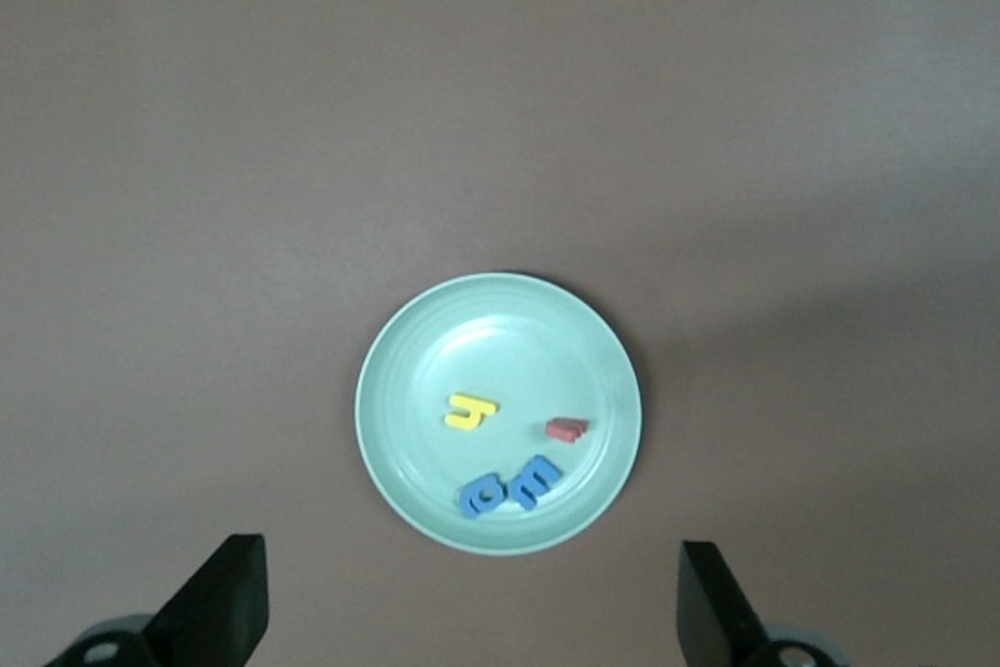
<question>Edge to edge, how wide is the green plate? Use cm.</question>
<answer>approx. 19.9 cm</answer>
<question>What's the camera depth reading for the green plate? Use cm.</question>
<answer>approx. 50.2 cm</answer>
